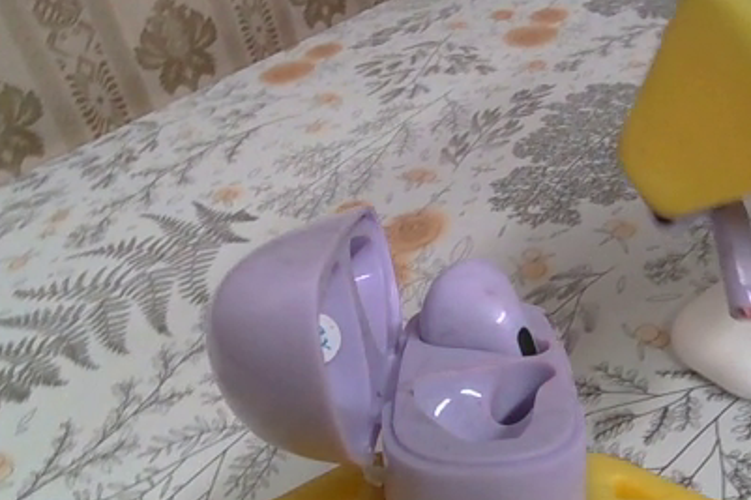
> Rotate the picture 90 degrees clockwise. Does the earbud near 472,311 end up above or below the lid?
below
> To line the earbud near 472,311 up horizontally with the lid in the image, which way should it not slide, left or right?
right
